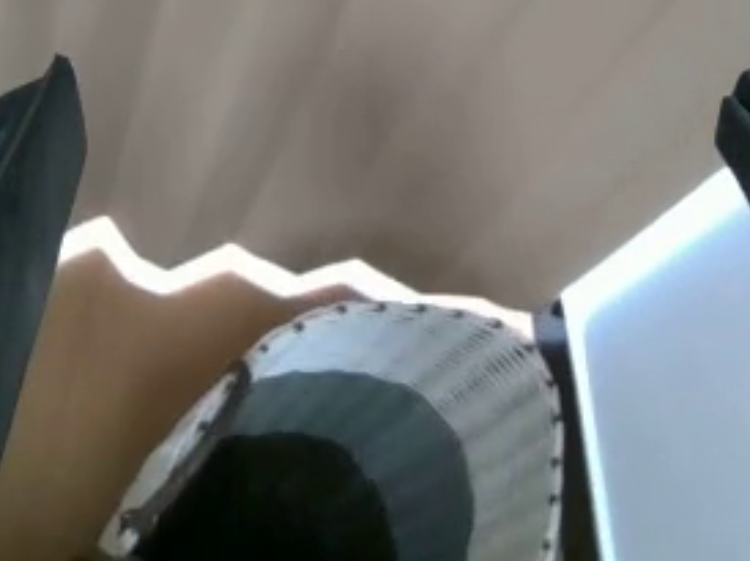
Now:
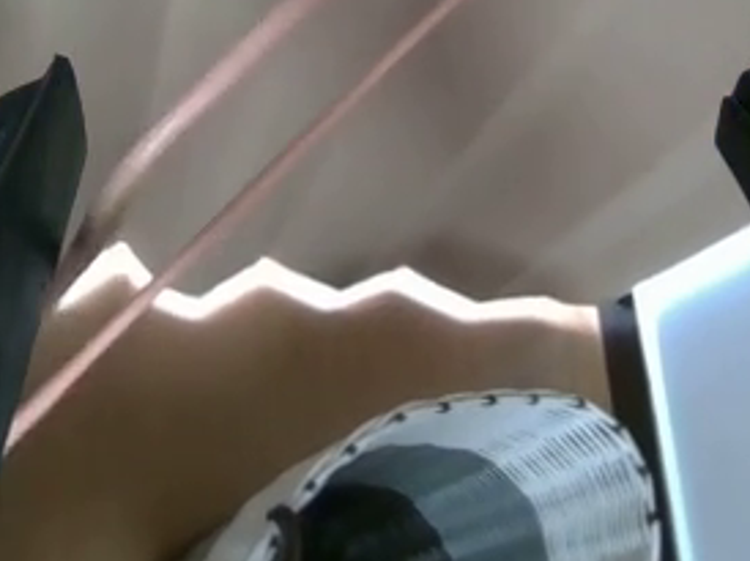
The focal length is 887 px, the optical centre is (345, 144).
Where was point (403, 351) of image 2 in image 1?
hidden
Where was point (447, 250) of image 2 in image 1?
[392, 240]
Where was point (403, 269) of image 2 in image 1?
[354, 260]
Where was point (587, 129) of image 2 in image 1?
[509, 105]
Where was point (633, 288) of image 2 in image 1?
[561, 293]
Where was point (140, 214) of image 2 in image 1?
[124, 193]
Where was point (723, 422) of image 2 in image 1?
[639, 416]
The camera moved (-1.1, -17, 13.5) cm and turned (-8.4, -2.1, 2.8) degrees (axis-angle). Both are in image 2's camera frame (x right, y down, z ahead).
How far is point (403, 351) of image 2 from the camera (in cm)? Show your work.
Same point in image 1: hidden, so can't triangulate
Depth ~ 114.6 cm
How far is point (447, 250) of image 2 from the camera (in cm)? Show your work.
Same point in image 1: (392, 240)
Lens distortion: small
Without the rotation = (392, 240) rotated by (8.4, 2.1, -2.8) degrees = (426, 106)
Disparity in y = 106 - 250 = -144 px
Pixels from centre = 106 - 144 = -38 px
Depth = (focal length * move down - pixels from centre * move ahead) / disparity = (887 * (-17) - (-38) * 13.5) / (-144) = (-15079 - (-513)) / (-144) = -14566 / (-144) = 101.2 cm
